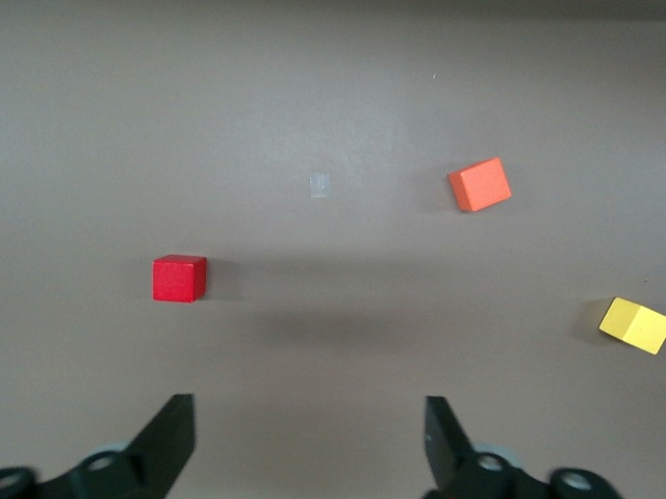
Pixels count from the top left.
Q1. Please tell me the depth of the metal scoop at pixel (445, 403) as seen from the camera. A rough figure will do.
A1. I'd need a view that shows the metal scoop, and this one doesn't.

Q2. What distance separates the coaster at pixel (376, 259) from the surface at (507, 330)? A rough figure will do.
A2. No coaster in view, so I can't say.

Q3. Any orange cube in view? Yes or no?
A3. yes

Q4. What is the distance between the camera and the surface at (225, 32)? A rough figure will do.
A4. That's 19 in.

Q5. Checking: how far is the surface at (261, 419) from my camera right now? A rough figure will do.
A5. About 22 in from the camera.

